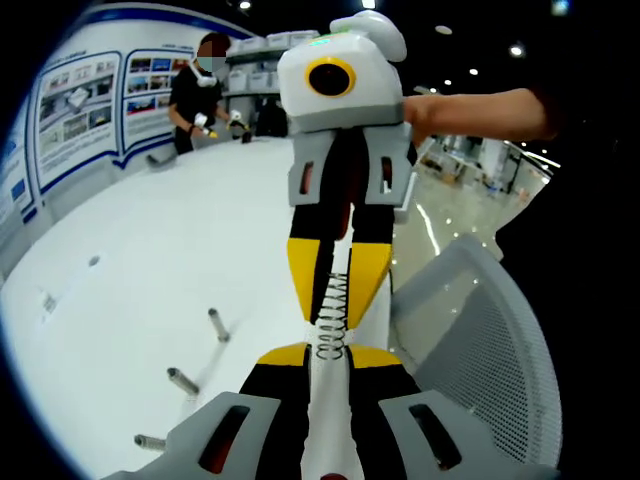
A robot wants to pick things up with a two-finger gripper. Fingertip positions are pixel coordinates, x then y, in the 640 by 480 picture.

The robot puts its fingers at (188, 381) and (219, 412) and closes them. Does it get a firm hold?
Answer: No

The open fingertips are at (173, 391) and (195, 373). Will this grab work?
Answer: Yes

